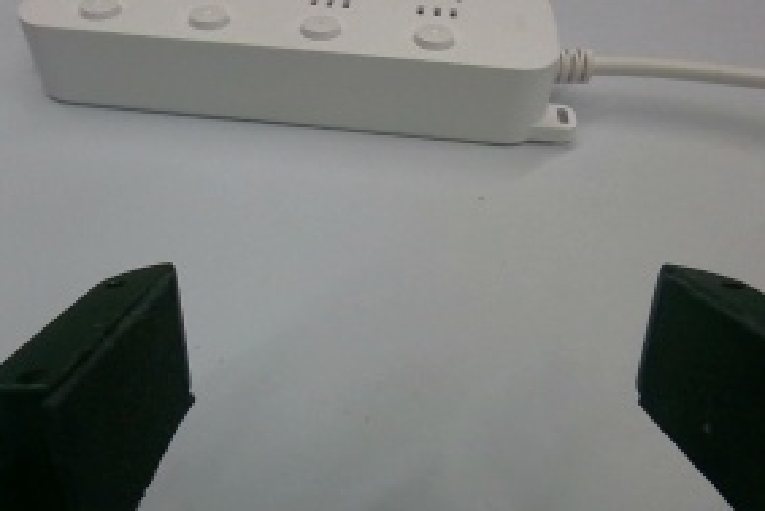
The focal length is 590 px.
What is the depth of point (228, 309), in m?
0.168
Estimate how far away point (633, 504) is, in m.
0.135
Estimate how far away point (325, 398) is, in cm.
15.1
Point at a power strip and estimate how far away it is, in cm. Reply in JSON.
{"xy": [301, 68], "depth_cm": 21.0}
